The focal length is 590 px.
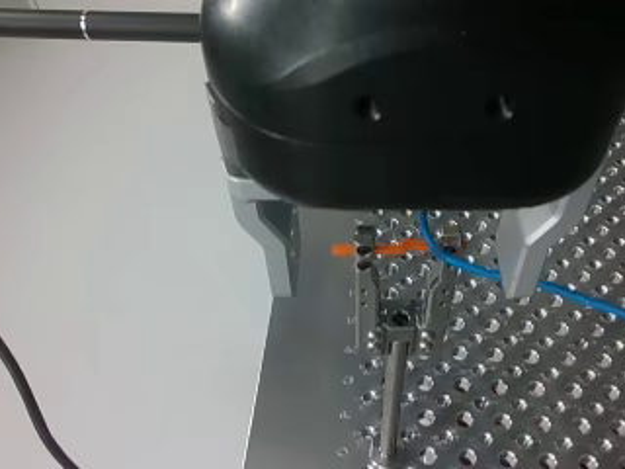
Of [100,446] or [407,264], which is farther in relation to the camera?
[407,264]

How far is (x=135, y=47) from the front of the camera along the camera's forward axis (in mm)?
632

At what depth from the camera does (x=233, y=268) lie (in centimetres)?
41.1

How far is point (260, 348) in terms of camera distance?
0.36 m

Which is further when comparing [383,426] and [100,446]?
[100,446]

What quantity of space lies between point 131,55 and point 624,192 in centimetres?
47.9

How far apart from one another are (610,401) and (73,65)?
0.56 metres

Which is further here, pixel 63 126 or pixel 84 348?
pixel 63 126

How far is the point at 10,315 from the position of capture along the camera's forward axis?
0.40 m

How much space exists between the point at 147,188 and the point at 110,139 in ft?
0.26

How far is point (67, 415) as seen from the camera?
13.53 inches

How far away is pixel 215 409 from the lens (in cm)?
33.8

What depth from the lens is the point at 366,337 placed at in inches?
8.31

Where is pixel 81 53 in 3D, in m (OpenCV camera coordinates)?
(-0.232, -0.182, 0.627)

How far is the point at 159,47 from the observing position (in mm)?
630

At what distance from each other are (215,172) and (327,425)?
244mm

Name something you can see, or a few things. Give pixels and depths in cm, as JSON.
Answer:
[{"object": "thin post", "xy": [389, 401], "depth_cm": 24.8}, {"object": "clip", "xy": [397, 317], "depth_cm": 21.1}]

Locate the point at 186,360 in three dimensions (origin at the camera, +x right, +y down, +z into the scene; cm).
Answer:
(-7.6, 7.6, 36.3)
